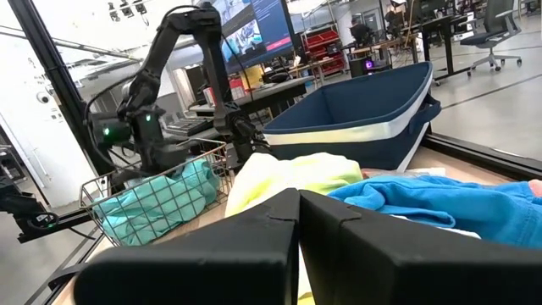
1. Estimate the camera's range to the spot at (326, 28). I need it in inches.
183.3in
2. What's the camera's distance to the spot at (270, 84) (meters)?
1.437m
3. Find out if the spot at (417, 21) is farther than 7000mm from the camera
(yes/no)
no
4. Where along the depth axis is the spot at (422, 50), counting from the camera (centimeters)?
435.6cm
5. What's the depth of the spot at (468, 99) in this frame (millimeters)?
3562mm
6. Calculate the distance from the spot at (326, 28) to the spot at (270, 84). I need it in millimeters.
3791mm
